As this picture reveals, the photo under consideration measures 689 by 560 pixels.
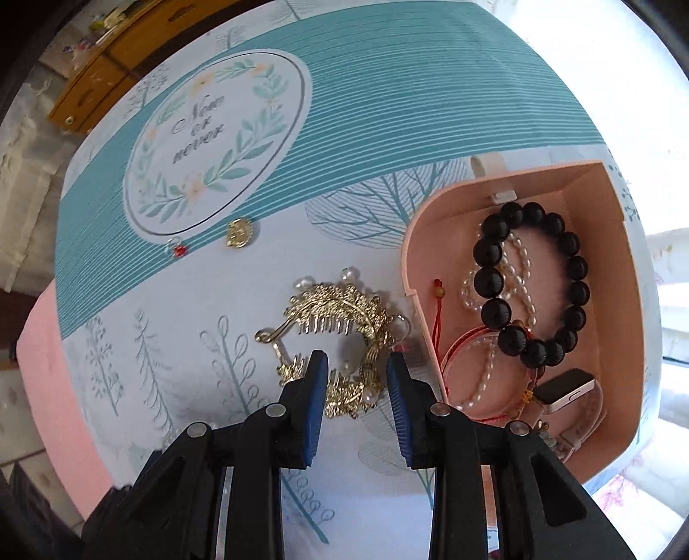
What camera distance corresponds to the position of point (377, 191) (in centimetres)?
14.2

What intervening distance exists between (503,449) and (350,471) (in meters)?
0.112

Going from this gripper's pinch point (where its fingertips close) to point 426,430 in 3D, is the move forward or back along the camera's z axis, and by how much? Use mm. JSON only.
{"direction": "back", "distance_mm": 57}

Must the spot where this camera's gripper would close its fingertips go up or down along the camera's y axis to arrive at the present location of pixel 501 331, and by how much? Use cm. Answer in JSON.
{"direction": "up", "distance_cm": 2.0}

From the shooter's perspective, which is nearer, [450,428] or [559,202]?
[450,428]

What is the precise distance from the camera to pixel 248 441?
6.2 cm

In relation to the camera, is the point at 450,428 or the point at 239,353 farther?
the point at 239,353

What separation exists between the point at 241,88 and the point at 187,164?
80 mm

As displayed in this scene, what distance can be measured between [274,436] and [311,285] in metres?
0.088

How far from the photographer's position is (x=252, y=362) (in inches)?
5.83

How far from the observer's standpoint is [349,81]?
0.475ft

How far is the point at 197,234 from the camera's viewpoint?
154mm

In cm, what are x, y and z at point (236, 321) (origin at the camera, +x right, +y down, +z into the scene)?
(-7.3, 1.6, 15.0)

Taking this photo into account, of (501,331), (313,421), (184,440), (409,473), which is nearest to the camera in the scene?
(184,440)

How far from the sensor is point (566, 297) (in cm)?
12.5

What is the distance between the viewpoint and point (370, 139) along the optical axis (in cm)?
14.2

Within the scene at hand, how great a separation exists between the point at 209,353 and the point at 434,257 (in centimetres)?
15.0

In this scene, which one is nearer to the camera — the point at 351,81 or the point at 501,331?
the point at 501,331

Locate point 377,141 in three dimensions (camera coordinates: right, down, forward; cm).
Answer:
(1.4, -9.5, 14.2)

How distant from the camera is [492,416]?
0.127 metres

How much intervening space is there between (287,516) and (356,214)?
0.725 ft

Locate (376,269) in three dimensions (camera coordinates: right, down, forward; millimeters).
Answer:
(11, -14, 141)

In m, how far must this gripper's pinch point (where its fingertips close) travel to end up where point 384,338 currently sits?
0.021

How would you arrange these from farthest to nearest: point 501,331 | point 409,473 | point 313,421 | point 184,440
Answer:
point 409,473 > point 501,331 > point 313,421 > point 184,440

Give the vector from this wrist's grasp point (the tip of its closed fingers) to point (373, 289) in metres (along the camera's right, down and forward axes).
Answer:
(0.009, -0.040, 0.011)

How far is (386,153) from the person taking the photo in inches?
5.56

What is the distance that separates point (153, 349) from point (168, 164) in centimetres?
15.2
